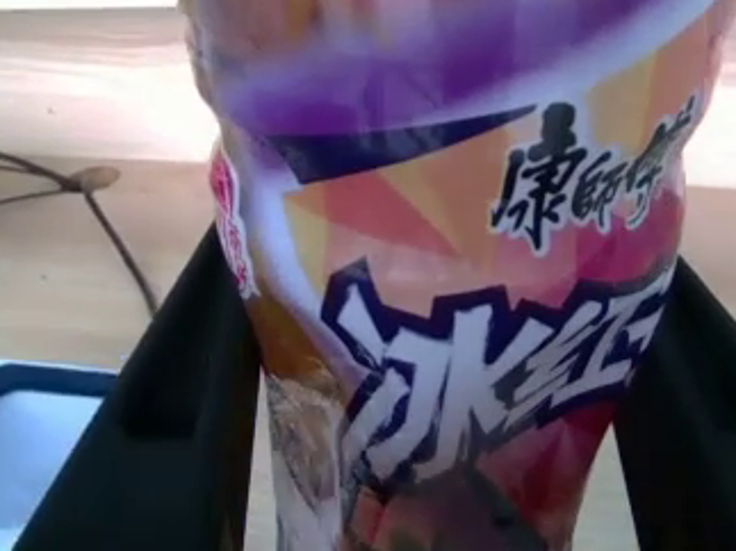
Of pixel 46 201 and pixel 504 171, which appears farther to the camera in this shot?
pixel 46 201

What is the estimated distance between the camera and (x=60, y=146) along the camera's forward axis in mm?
621

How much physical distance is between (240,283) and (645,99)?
0.05 metres

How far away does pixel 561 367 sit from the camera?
3.37 inches

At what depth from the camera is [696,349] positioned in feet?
0.31

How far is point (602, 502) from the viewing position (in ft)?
1.00

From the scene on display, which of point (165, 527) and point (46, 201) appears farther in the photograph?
point (46, 201)

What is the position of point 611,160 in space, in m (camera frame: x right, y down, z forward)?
(0.024, -0.011, 0.072)

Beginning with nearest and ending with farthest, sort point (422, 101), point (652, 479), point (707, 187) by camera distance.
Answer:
point (422, 101)
point (652, 479)
point (707, 187)

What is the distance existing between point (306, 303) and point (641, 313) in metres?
0.04

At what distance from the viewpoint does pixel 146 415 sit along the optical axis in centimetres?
8.4

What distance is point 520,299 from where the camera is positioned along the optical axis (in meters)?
0.08

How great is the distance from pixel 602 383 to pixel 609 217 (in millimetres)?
24

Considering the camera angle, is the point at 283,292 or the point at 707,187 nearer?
the point at 283,292

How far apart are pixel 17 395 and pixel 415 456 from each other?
0.24m

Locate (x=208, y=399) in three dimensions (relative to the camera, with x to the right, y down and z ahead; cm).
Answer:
(-1.8, 1.4, 8.5)

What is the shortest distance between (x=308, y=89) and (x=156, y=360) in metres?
0.04

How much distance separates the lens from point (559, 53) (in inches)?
2.53

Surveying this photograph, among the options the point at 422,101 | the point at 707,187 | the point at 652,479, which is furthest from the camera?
the point at 707,187

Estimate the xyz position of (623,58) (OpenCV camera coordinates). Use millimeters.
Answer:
(23, -19, 66)

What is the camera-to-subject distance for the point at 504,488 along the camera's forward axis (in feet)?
0.31

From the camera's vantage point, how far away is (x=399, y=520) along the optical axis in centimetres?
9.7

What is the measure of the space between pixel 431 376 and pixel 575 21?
40 mm
